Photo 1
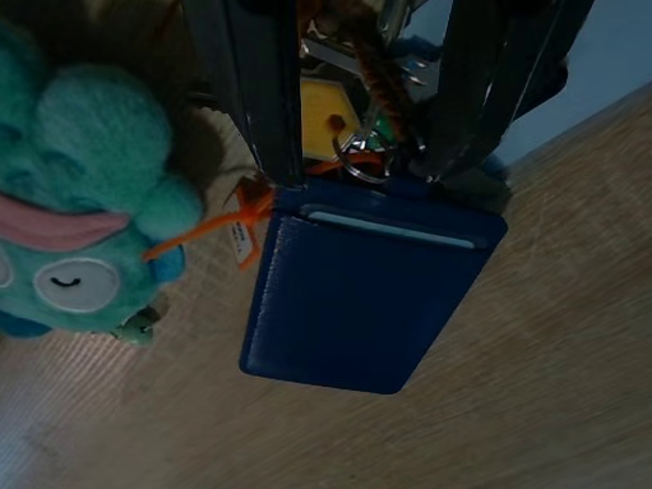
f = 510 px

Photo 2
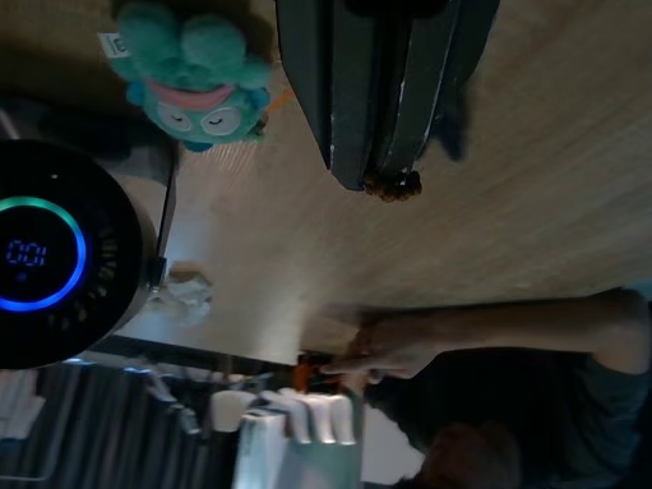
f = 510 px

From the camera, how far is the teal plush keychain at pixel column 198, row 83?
0.250 m

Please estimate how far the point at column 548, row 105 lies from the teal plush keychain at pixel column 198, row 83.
0.202 m

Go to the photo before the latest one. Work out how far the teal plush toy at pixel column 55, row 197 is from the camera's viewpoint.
0.126 m

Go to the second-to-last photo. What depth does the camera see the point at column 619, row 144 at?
0.138 m

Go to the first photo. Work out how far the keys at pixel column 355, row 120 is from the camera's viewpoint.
0.134 m

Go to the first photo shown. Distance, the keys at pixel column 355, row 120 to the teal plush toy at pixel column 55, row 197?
0.079 m

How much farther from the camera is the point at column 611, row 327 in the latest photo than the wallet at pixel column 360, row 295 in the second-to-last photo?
0.420 m

